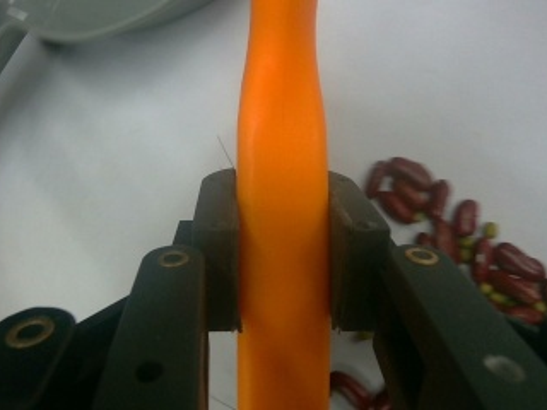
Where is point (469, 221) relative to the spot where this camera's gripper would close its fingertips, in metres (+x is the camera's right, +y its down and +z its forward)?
(0.068, -0.001, 0.022)

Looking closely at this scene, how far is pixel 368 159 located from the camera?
148mm

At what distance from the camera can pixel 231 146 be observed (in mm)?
166

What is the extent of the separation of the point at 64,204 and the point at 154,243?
0.062 m

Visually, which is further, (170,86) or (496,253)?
(170,86)

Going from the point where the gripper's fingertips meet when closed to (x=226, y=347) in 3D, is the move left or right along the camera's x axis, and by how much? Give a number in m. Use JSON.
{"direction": "left", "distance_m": 0.021}

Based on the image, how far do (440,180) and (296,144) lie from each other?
0.085 meters

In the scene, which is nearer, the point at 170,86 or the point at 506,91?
the point at 506,91

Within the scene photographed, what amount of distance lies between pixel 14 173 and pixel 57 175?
0.033 m

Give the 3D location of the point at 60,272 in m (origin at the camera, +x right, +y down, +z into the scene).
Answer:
(-0.112, 0.036, 0.188)

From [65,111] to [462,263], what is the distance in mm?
204

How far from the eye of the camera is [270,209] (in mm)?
74

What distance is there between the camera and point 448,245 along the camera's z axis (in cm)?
13.6

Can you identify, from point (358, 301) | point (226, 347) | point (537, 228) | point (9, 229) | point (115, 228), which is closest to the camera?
point (358, 301)

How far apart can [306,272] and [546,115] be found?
4.42 inches

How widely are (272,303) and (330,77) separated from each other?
111 millimetres

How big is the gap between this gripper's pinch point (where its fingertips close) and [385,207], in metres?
0.052

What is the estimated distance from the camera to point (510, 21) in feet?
0.453

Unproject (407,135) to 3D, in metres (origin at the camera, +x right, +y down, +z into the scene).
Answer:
(0.051, -0.026, 0.145)

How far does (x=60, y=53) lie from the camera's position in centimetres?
20.2

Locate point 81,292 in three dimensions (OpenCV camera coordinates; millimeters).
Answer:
(-98, 45, 183)

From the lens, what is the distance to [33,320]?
58 millimetres

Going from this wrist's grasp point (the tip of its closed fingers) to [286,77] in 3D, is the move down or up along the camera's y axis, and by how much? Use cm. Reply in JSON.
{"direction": "up", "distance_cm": 3.2}

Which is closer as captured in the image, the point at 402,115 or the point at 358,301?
the point at 358,301

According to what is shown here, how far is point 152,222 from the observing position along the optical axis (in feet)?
0.573

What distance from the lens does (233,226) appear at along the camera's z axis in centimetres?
6.6

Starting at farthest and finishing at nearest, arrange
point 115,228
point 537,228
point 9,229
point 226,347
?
point 9,229, point 115,228, point 226,347, point 537,228
